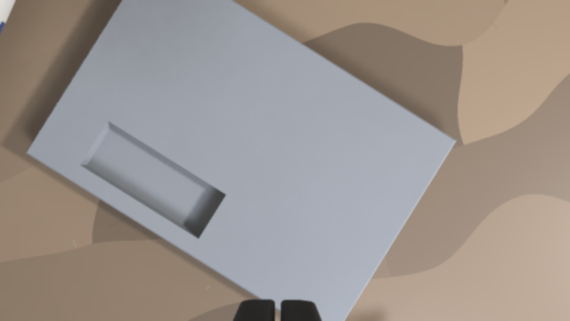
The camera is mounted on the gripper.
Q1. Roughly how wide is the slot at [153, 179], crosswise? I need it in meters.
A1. Roughly 0.016 m.

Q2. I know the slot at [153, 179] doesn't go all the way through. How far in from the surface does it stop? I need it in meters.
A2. Roughly 0.005 m.

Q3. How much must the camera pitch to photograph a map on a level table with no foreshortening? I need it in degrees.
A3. Roughly 1°.

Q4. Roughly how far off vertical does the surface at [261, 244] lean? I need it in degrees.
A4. Roughly 90°.

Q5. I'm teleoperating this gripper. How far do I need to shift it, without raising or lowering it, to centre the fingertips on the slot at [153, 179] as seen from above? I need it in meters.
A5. Roughly 0.043 m.

